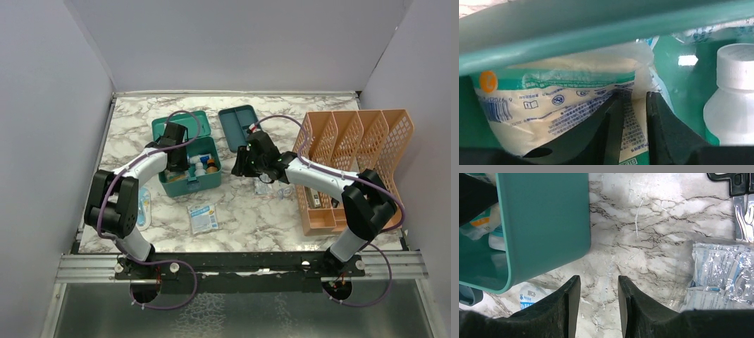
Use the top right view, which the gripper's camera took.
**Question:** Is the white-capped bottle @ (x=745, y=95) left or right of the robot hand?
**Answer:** right

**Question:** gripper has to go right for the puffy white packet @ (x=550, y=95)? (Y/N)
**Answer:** N

